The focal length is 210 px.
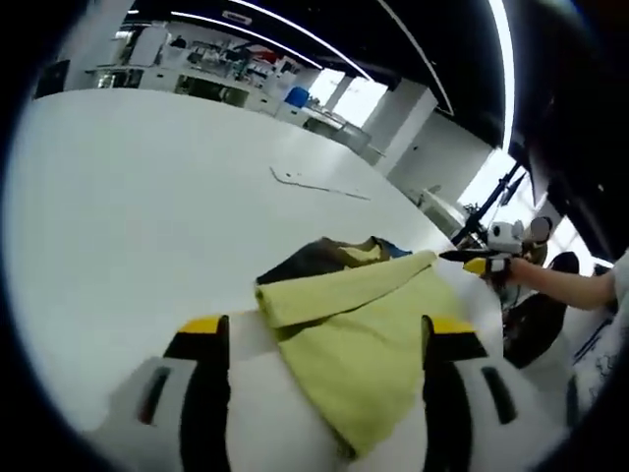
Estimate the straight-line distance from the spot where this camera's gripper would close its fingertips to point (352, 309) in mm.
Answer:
90

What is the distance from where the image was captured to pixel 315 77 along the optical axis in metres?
5.994

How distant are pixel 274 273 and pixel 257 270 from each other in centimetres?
1.8

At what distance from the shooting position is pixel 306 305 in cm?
15.9

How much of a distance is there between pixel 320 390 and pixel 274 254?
0.145 meters

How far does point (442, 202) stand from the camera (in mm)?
2583

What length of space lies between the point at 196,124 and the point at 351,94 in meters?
6.437

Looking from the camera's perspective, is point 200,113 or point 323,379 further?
point 200,113

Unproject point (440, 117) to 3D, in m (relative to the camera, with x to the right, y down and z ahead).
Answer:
(3.080, -2.973, 4.199)

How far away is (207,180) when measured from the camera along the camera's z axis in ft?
0.822

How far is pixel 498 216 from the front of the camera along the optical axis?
3.109m

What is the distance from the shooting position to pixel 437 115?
4.246 m

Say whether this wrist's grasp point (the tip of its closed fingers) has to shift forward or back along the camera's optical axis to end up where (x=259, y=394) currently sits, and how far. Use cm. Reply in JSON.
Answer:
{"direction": "back", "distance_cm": 2.1}

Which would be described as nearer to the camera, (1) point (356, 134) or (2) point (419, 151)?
(1) point (356, 134)

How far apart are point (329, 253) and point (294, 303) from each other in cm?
11.5

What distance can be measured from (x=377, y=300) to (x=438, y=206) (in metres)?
2.219

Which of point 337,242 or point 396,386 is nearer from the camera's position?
point 396,386

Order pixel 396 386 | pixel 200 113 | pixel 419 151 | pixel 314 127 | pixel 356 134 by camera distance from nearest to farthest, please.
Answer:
1. pixel 396 386
2. pixel 200 113
3. pixel 356 134
4. pixel 314 127
5. pixel 419 151

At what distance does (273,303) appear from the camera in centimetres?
13.5

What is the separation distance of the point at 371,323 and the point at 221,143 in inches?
16.44

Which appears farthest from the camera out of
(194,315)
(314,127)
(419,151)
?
(419,151)

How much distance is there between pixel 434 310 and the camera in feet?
0.956

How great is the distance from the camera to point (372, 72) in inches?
173.70

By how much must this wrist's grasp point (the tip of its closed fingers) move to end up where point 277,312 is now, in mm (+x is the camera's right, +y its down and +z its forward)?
(-29, 6, 8)

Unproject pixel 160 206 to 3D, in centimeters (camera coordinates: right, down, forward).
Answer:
(-17.7, -2.7, 17.2)

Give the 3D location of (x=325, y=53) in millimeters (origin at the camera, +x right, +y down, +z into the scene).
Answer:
(70, -5505, 4679)

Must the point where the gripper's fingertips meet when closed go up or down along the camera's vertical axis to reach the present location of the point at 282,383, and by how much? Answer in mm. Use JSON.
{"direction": "down", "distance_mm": 60}
